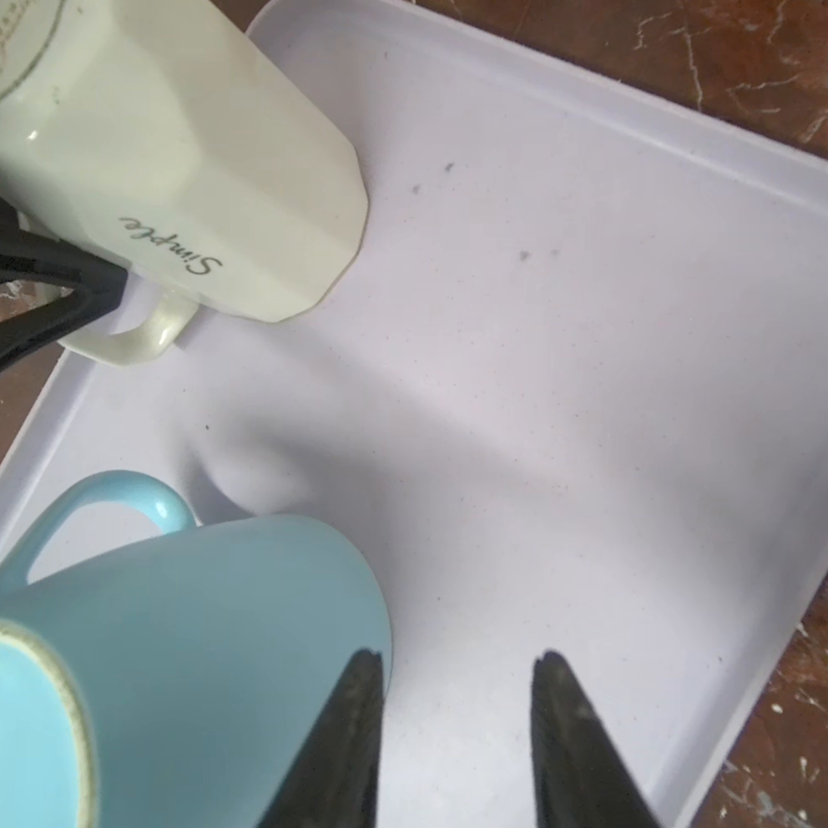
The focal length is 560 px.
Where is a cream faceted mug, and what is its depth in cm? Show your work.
Location: (153, 136)
Edges: (12, 205), (259, 50)
Apparent size = sqrt((259 - 12)^2 + (205 - 50)^2) = 292 px
Physical size ≈ 7.7 cm
Distance from the camera = focal length * physical size / apparent size = 560 * 7.7 / 292 = 14.8 cm
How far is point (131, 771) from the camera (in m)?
0.104
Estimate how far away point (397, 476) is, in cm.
20.0
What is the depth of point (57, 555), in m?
0.238
